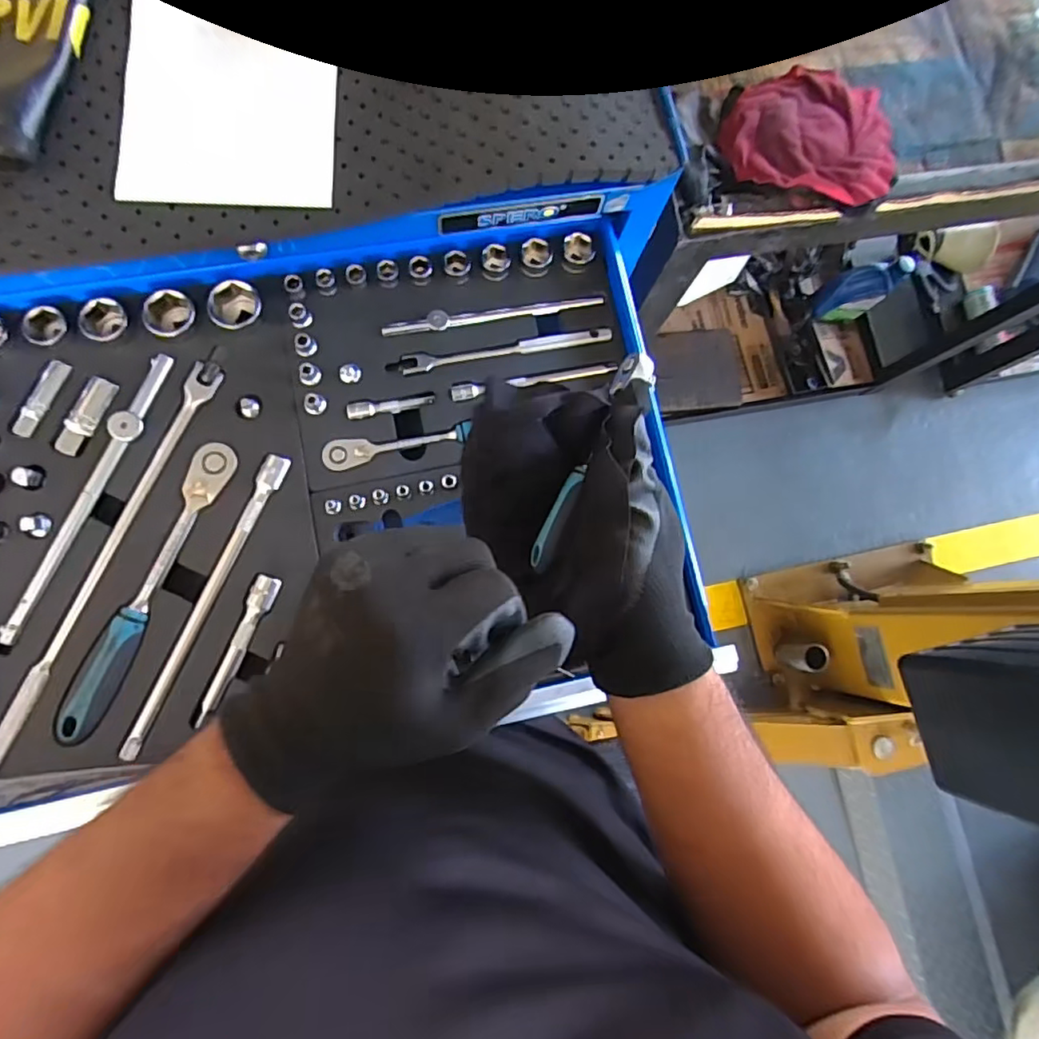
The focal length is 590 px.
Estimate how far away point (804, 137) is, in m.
0.60
